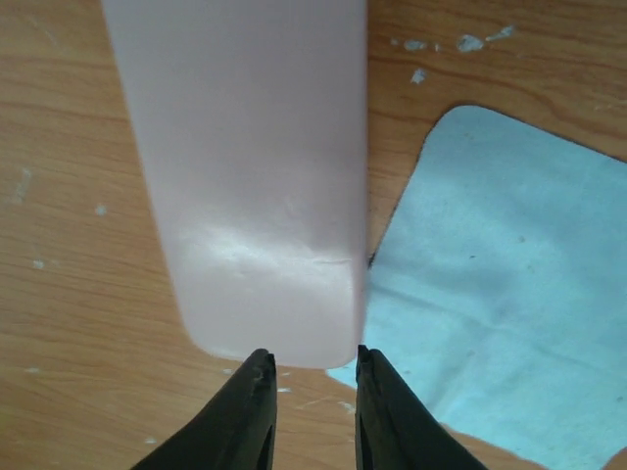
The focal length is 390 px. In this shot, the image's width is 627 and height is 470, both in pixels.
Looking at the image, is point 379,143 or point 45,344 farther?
point 45,344

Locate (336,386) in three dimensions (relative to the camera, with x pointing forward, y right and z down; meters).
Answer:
(0.183, 0.011, 0.073)

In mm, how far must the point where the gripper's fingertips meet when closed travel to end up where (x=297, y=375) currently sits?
97

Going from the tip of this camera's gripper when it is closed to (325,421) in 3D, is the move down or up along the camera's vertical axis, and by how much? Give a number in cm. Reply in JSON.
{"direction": "down", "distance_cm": 6.4}

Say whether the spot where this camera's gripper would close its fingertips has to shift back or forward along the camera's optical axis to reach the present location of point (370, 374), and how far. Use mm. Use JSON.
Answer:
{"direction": "back", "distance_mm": 20}

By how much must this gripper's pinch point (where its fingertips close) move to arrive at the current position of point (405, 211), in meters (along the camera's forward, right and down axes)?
(0.043, 0.032, -0.040)

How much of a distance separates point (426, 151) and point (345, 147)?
0.03 m

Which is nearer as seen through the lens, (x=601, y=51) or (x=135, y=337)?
(x=601, y=51)

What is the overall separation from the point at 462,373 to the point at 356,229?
0.09 m

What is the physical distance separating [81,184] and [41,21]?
0.197 ft

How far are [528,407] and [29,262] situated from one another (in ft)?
0.80

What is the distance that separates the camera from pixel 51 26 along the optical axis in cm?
13.2

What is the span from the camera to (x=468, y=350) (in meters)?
0.16

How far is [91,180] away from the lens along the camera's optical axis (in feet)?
0.52

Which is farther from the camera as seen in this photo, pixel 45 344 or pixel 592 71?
pixel 45 344

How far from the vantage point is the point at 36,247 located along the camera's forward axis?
180mm

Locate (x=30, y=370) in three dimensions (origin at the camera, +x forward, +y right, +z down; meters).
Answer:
(0.224, -0.167, 0.081)

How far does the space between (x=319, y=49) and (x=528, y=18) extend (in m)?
0.06

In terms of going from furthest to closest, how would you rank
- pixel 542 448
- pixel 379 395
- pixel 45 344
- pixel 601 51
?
1. pixel 45 344
2. pixel 542 448
3. pixel 601 51
4. pixel 379 395

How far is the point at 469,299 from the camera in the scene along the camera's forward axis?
0.15 meters

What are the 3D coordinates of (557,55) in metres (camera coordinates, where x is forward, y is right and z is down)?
(0.109, 0.071, -0.051)

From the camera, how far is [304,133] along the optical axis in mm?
121

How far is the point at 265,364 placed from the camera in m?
0.08

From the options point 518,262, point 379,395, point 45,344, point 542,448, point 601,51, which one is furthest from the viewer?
point 45,344

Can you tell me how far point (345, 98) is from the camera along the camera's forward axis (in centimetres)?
11.8

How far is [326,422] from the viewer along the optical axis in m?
0.20

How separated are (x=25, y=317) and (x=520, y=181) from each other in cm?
24.4
